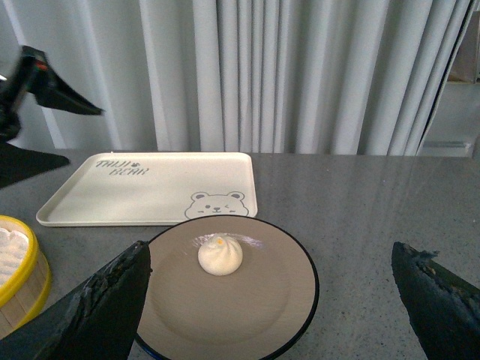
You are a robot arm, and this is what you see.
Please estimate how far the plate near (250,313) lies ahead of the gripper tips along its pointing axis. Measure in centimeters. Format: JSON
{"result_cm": 14.3}
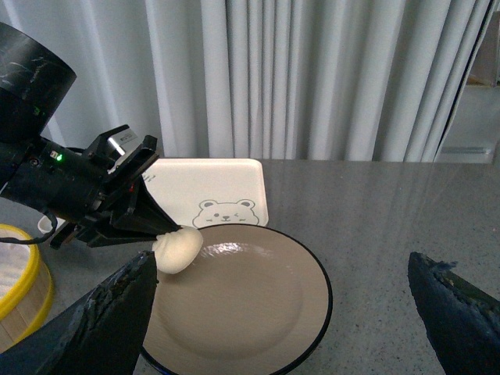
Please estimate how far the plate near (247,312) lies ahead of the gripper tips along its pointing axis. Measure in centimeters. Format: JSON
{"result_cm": 16.2}
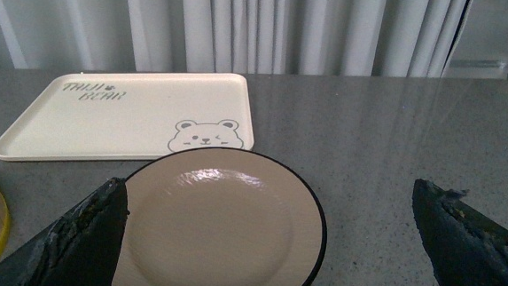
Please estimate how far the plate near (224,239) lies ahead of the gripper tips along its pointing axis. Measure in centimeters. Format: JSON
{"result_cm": 17.2}
